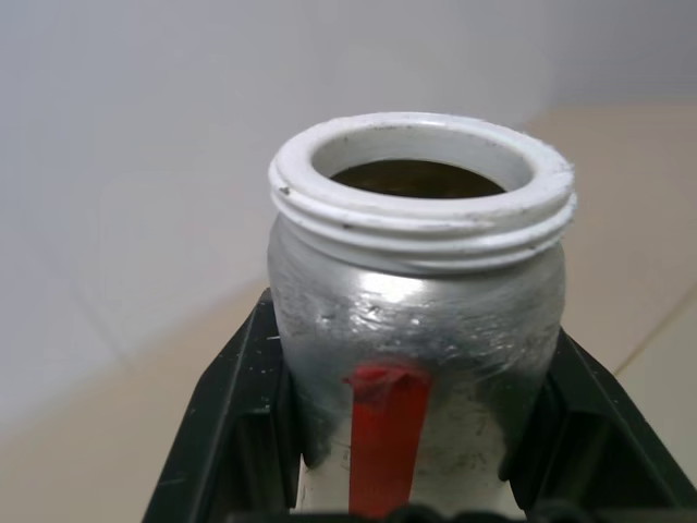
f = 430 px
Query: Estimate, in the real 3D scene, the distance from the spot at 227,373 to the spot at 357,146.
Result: 4cm.
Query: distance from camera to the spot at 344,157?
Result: 7cm.
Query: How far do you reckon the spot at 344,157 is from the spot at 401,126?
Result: 1cm.
